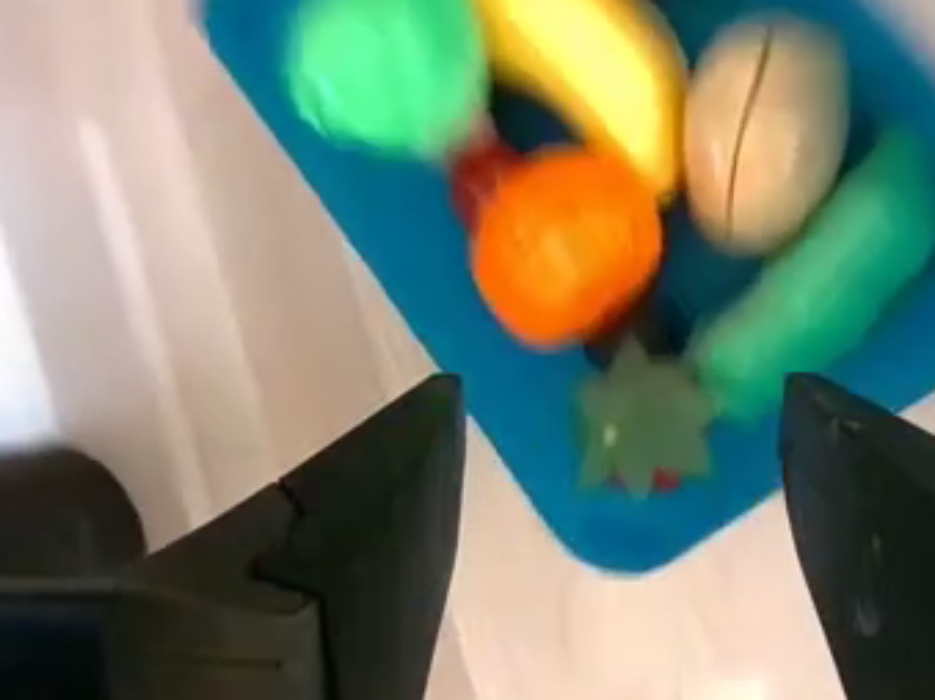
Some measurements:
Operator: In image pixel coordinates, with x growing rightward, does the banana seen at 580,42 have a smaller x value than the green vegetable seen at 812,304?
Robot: yes
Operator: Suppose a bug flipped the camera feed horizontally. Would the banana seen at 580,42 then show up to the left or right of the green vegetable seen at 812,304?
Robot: right
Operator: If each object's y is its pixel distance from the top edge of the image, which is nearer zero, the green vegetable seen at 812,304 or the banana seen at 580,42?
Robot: the banana
